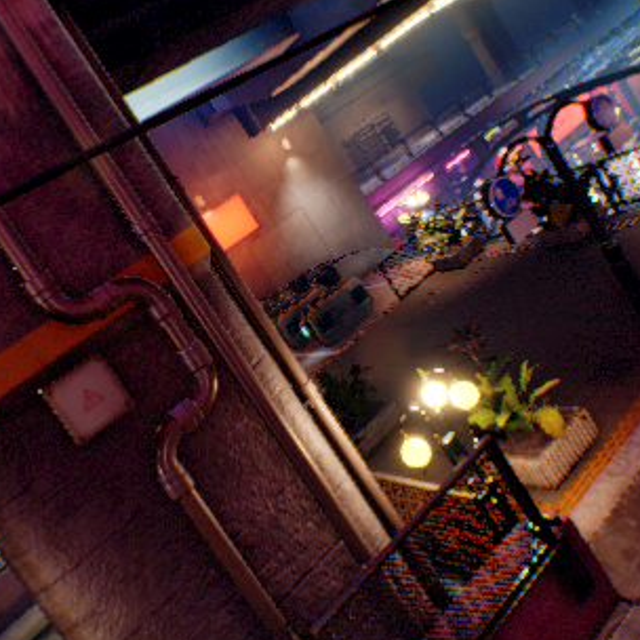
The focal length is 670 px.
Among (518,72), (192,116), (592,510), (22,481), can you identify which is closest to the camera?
(22,481)

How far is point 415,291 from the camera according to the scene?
1853 centimetres

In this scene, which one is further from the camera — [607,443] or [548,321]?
[548,321]

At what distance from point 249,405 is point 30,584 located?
2.48 m

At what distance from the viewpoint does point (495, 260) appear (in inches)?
675

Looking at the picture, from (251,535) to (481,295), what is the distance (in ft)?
33.3

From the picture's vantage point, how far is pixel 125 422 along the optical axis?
6088 millimetres

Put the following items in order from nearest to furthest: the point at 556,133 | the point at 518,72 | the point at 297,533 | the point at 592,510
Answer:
the point at 297,533
the point at 592,510
the point at 556,133
the point at 518,72

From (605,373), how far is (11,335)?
8003mm

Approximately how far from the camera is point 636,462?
8.06 meters

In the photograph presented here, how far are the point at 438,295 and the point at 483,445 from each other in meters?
11.4

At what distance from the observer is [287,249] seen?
26841 mm

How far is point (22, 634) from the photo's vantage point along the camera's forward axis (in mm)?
13445

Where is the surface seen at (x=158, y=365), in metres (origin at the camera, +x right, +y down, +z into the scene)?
(-1.55, 0.41, 6.29)

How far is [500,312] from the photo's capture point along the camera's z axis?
1407 cm

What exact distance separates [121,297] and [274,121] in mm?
20082

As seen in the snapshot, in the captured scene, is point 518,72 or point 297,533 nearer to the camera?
point 297,533

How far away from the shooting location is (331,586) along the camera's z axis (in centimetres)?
705

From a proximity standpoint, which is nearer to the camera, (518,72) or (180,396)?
(180,396)

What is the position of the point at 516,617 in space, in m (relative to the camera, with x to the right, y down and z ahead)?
(1.63, 2.51, 6.24)

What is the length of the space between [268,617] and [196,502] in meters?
1.26

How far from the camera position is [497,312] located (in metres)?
14.1

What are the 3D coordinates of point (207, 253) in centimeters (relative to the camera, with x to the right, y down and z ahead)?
(-116, -69, 668)
